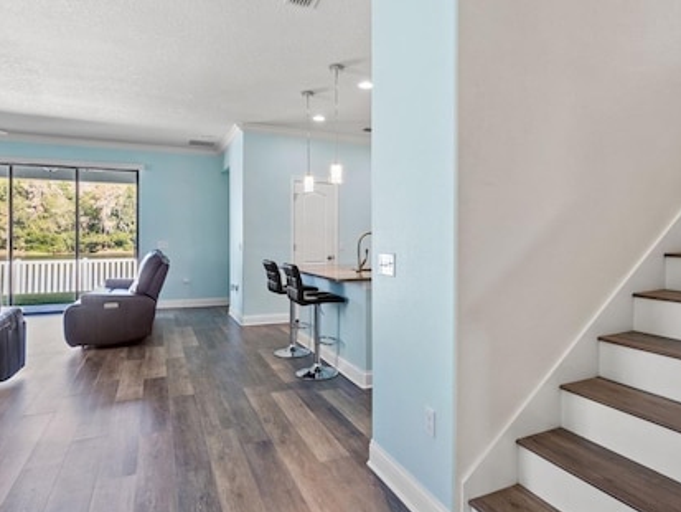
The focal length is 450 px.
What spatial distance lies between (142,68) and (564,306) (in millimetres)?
4402

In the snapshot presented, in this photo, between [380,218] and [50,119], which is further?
[50,119]

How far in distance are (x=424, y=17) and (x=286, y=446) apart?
7.94 feet

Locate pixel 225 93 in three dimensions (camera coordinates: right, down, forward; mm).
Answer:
(-1278, -1838, 5265)

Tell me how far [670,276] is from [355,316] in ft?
8.02

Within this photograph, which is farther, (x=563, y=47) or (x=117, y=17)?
(x=117, y=17)

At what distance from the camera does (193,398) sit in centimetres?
362

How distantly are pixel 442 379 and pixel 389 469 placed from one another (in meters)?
0.73

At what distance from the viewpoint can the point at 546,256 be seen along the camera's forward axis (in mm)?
1878

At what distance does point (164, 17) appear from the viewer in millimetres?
3466

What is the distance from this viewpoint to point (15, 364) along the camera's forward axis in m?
4.12

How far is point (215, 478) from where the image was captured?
7.92 ft

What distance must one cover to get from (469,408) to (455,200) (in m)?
0.83

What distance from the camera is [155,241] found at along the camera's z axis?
322 inches

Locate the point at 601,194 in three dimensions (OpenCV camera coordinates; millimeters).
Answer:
(1214, -286, 1992)

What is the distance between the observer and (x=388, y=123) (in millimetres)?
2273

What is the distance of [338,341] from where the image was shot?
14.3ft

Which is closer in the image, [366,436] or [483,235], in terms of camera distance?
[483,235]

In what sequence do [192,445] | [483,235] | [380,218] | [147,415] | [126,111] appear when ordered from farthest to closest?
[126,111]
[147,415]
[192,445]
[380,218]
[483,235]

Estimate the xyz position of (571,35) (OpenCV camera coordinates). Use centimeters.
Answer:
(102, -97, 191)

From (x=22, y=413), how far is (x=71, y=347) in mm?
2148

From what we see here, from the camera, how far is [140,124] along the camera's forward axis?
6.79 m

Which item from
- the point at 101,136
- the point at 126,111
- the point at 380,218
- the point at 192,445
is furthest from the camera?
the point at 101,136
